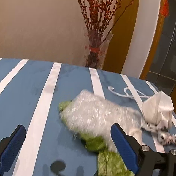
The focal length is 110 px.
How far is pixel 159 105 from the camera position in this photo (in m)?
0.226

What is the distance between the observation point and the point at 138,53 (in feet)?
2.723

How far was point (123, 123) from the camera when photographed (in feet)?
0.589

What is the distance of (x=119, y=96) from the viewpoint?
0.318m

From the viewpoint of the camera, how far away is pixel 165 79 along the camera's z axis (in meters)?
1.347

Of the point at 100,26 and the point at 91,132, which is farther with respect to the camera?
the point at 100,26

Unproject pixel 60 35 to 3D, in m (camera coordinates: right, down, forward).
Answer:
(-0.181, -0.368, 0.721)

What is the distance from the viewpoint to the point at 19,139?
8.2 cm

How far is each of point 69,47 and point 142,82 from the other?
1.828 feet

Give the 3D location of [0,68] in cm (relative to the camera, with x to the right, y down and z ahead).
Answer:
(-29.0, -7.0, 30.1)

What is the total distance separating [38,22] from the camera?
64.4 centimetres

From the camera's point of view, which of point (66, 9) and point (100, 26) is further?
point (66, 9)

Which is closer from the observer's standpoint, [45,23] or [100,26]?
[100,26]

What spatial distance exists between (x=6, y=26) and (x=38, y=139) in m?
0.876

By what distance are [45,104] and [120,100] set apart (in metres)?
0.192

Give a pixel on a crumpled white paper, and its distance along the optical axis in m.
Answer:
(159, 107), 0.222 m

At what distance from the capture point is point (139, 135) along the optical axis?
18.4 centimetres

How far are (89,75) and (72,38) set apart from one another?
48.7cm

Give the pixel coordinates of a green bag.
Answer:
(112, 166)
